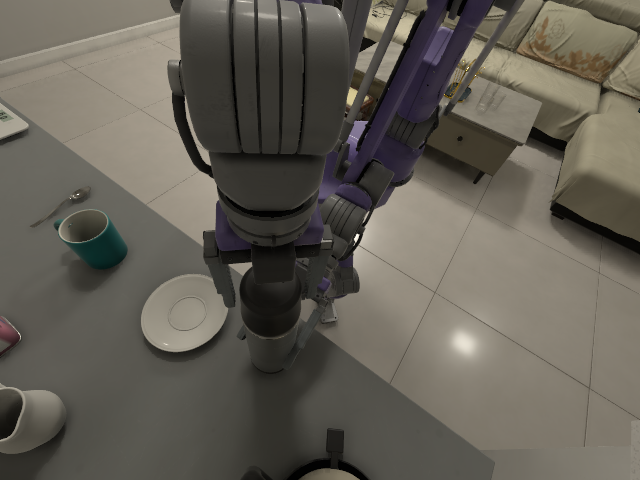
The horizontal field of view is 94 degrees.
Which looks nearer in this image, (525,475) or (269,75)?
(269,75)

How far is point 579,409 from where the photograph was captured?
1.351m

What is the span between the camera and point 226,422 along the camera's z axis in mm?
469

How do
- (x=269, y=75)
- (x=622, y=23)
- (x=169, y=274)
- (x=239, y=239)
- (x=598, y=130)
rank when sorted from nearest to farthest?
(x=269, y=75) < (x=239, y=239) < (x=169, y=274) < (x=598, y=130) < (x=622, y=23)

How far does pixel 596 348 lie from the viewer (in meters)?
1.540

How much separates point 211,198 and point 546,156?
2737 mm

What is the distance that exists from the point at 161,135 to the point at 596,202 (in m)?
2.856

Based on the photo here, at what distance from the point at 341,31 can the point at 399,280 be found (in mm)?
1597

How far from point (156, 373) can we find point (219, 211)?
1.357 feet

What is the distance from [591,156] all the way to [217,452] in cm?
244.9

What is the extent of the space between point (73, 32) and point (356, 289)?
316.4 centimetres

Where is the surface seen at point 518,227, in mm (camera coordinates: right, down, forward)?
(1328, -84, 1992)

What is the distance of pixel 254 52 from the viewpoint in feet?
0.384

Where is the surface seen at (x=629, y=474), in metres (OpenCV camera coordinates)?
(0.465, 0.352, 0.447)

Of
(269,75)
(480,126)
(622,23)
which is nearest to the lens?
(269,75)

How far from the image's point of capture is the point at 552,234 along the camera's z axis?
6.542 feet

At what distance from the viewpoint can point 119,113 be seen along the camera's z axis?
2.161 metres

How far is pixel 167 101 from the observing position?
232.0cm

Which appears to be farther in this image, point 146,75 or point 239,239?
point 146,75

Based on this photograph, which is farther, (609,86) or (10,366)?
(609,86)

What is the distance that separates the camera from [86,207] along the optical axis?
67.1 centimetres

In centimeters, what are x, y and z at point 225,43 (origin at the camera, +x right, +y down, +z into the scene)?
(-3.6, -7.6, 11.5)

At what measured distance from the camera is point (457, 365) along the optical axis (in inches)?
54.99
